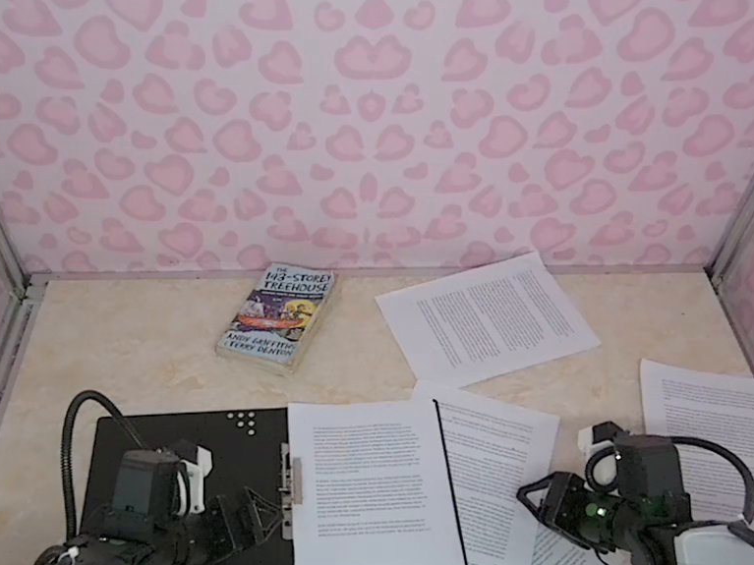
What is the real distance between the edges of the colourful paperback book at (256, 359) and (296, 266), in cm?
18.6
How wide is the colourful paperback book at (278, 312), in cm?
14.0
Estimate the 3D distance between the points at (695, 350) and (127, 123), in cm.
92.0
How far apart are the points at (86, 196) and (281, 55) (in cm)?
39.0
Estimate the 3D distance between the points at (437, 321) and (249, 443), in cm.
36.0
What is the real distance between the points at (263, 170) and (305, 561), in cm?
57.4
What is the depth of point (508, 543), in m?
0.929
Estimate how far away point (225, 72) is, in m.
1.000
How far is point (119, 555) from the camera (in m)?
0.651
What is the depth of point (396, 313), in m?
1.185
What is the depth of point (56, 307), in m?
1.199
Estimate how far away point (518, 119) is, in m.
1.064
